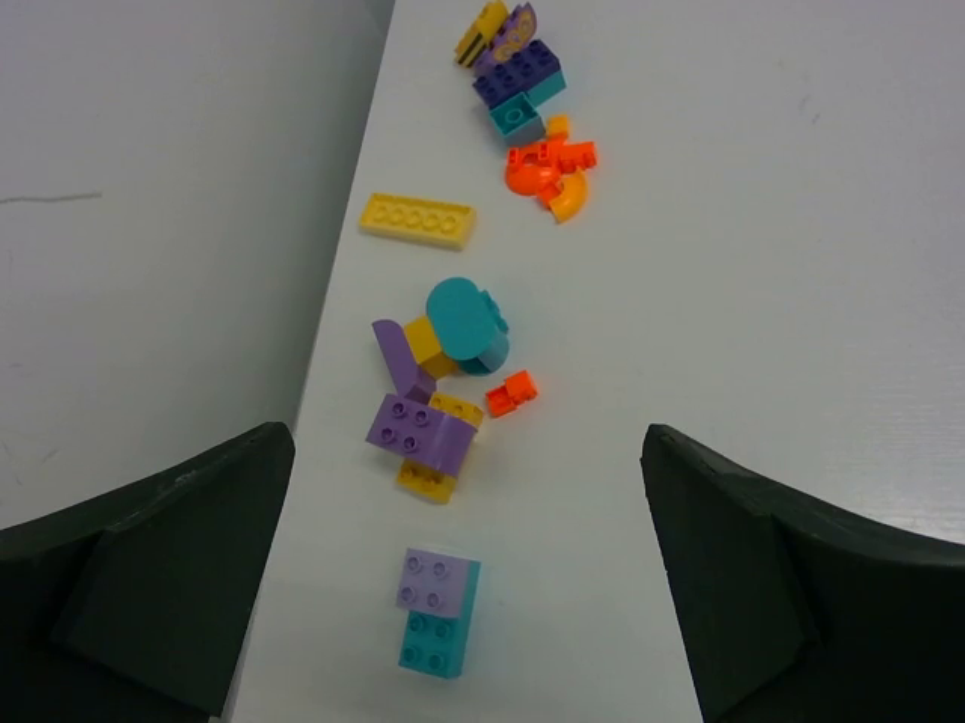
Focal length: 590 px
Estimate the straight-line distance from the gripper tips to the small orange brick seen at (510, 392). Give it in cm. Roughly is fine. Tell me briefly.
Close to 22 cm.
From the tips of the fingers, how far is it to the legos seen at (454, 326) in cm? Roughly is fine. Tell me briefly.
The fingertips are 23 cm from the legos seen at (454, 326).
